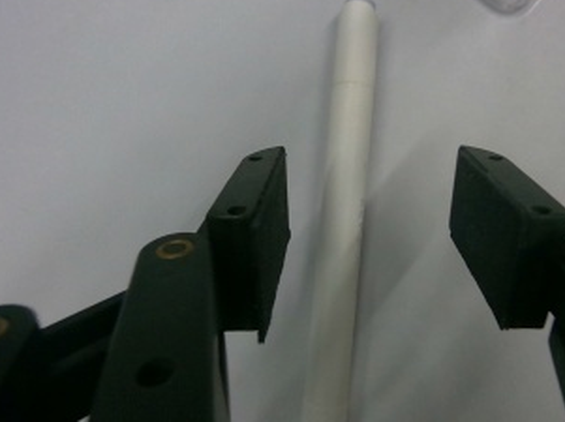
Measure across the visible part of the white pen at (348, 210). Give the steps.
Physical span ≈ 1.2 cm
Edges: (324, 209), (363, 212)
Apparent span = sqrt((363 - 324)^2 + (212 - 209)^2) = 39 px
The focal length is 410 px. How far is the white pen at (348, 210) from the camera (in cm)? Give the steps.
Depth = focal length * physical span / apparent span = 410 * 1.2 / 39 = 12.6 cm
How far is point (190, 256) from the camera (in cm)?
7.1
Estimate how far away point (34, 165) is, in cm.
14.2
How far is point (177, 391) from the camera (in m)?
0.046
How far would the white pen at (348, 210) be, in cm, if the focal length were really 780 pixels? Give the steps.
Depth = focal length * physical span / apparent span = 780 * 1.2 / 39 = 24.0 cm
